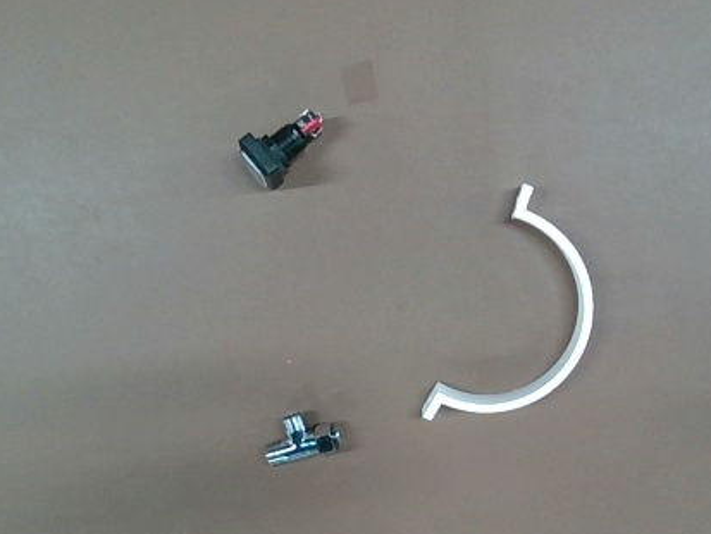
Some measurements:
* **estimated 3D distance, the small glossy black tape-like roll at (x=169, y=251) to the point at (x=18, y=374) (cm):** Not in frame
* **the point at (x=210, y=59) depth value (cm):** 53.7
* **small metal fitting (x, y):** (x=305, y=438)
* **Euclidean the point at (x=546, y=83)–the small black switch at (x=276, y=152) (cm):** 20.8
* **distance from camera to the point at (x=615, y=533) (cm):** 51.1
